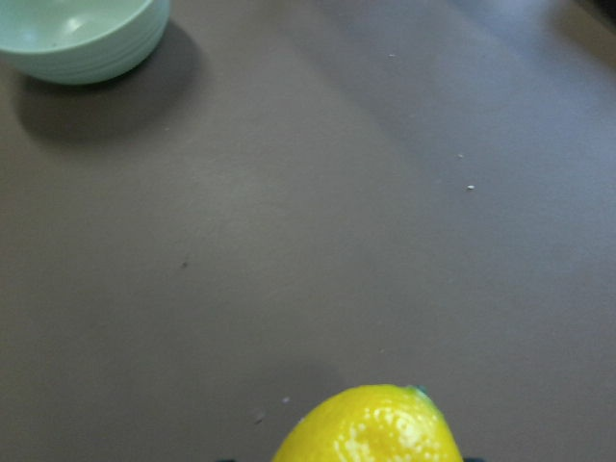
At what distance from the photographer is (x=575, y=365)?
0.740 feet

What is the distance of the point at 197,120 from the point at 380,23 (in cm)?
15.8

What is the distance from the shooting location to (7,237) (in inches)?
10.54

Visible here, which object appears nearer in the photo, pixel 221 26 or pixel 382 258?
pixel 382 258

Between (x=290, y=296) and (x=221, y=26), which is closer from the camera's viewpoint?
(x=290, y=296)

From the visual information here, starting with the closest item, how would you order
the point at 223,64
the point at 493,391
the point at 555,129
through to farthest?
the point at 493,391, the point at 555,129, the point at 223,64

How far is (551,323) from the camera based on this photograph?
0.235 meters

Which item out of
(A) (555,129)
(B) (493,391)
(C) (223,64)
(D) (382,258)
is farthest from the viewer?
(C) (223,64)

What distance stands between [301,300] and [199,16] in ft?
0.799

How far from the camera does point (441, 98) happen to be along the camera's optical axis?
304mm

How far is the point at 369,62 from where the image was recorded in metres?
0.321

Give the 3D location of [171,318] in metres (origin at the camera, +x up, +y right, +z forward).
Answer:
(-0.048, -0.075, 0.243)

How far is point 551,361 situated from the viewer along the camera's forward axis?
227mm

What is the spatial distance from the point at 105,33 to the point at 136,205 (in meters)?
0.105

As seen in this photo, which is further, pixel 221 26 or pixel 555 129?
pixel 221 26

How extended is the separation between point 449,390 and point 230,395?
0.360ft

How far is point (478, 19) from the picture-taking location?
1.105ft

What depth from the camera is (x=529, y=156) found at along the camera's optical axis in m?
0.282

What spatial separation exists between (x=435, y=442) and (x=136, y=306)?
177 mm

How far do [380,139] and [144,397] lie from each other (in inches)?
8.07

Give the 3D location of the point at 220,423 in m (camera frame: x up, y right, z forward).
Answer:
(-0.096, -0.044, 0.220)

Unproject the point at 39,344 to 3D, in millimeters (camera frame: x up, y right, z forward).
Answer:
(-62, -145, 239)

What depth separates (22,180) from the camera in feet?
0.936
